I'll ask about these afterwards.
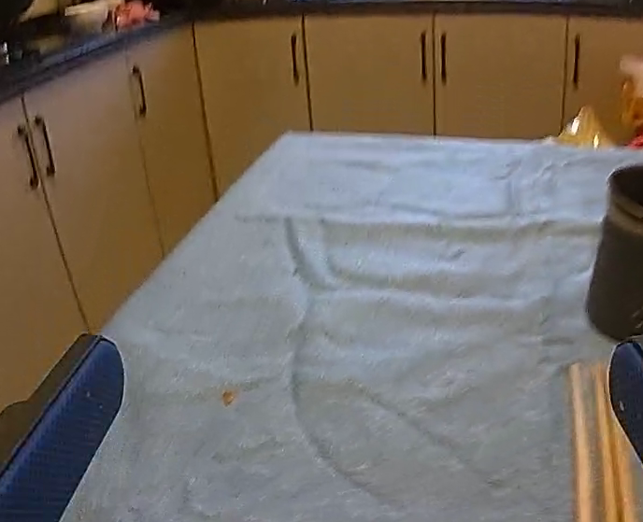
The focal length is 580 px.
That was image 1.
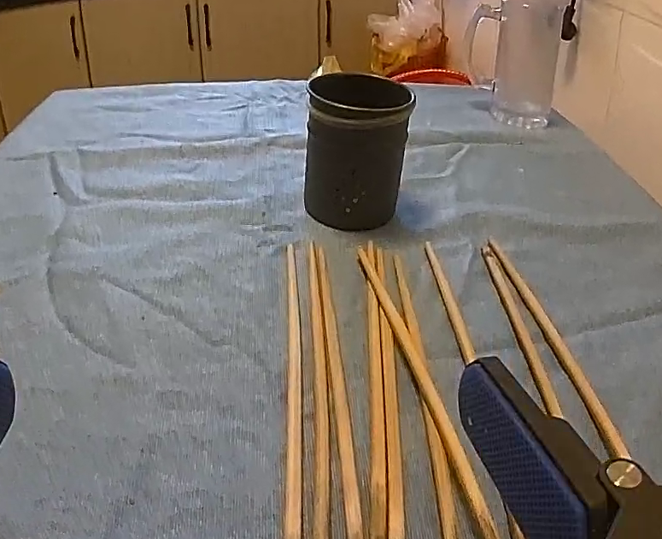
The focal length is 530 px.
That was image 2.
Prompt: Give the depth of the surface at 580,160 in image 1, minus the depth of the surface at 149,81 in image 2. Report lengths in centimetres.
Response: -90.2 cm

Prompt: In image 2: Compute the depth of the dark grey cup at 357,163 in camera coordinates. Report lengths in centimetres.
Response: around 36.8 cm

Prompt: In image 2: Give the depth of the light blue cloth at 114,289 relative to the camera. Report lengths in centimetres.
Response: around 32.6 cm

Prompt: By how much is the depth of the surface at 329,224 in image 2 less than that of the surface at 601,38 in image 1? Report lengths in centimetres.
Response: 91.5 cm

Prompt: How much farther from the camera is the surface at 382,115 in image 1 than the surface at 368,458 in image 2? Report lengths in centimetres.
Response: 136.1 cm

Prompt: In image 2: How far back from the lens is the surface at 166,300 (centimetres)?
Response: around 32.4 cm

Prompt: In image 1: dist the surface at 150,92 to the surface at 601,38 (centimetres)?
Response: around 122.4 cm

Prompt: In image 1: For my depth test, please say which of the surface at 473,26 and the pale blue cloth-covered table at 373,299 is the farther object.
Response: the surface at 473,26

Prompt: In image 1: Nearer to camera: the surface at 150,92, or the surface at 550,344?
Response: the surface at 550,344

